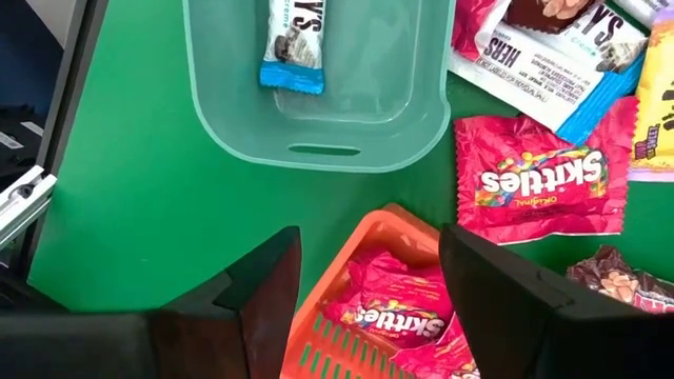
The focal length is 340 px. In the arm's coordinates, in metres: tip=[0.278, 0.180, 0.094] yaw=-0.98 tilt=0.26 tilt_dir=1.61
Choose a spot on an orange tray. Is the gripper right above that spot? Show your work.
Orange tray: at (392, 300)
Where the gripper would land: (379, 214)
Offset right in the image ≈ 0.005 m
Offset up in the image ≈ -0.066 m
Image right, in the arm's axes = (cos(yaw), sin(yaw)) = (cos(-0.98), sin(-0.98)) = (0.557, -0.830)
Image up, in the arm's axes = (-sin(yaw), cos(yaw)) = (0.830, 0.557)
Move = offset right × image right + offset up × image up = 0.005 × (0.557, -0.830) + (-0.066) × (0.830, 0.557) = (-0.052, -0.041) m
New position = tip + move = (0.278, 0.180) + (-0.052, -0.041) = (0.226, 0.139) m
Distance to move = √((-0.052)² + (-0.041)²) = 0.066 m
Lined up (within 0.02 m)? 0.066 ≥ 0.02, so no
